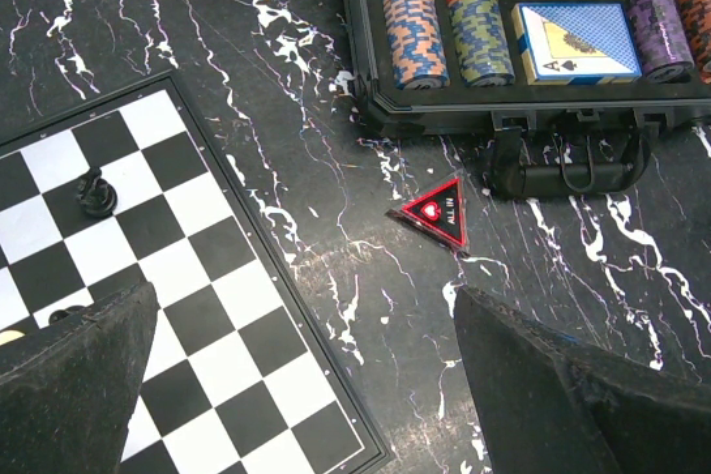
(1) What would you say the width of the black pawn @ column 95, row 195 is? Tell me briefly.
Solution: Approximately 0.024m.
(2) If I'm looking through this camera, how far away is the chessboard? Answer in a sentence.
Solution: The depth is 0.322m.
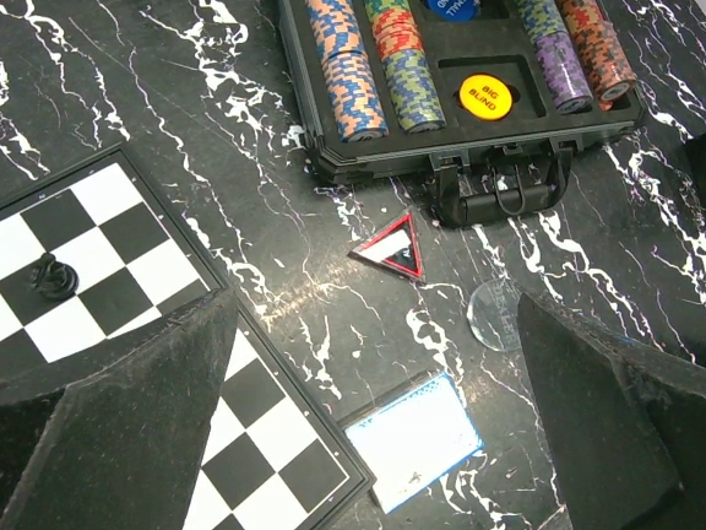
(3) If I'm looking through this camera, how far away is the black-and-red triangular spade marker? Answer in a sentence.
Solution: The depth is 0.408m.
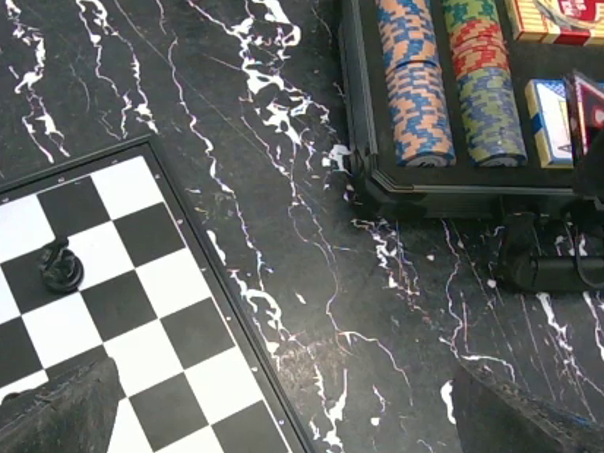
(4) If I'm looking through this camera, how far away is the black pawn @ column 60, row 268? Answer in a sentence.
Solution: The depth is 0.327m.
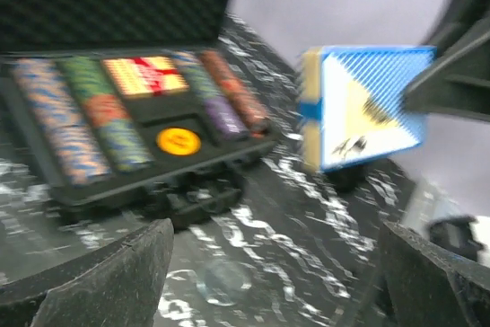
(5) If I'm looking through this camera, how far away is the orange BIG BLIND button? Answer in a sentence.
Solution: The depth is 0.485m.
